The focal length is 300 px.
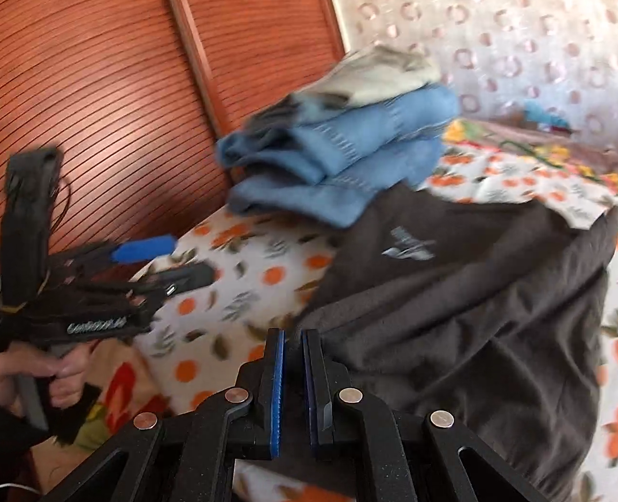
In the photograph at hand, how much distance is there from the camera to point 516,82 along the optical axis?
1.32 metres

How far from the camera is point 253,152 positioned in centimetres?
31.6

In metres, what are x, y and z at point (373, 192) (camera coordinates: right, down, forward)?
(0.063, -0.057, 0.286)

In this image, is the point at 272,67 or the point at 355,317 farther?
the point at 272,67

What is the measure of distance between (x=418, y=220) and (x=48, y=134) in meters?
0.77

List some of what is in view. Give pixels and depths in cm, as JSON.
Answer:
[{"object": "pants", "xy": [376, 185], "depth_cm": 29.0}]

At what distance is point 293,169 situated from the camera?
0.943 feet

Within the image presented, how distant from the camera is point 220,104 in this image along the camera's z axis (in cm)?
78.2

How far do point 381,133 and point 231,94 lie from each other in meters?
0.67

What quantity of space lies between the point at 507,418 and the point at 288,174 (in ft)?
0.90

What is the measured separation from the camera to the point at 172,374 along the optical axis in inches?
7.72

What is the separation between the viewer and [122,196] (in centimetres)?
66.6

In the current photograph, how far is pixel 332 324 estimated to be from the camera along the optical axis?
17.2 cm

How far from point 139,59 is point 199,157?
13.94 inches

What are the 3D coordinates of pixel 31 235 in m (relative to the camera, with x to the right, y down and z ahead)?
(-0.156, -0.012, 0.116)

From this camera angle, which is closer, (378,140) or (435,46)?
(378,140)

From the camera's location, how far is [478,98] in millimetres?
1553

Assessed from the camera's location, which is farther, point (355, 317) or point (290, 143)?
point (290, 143)
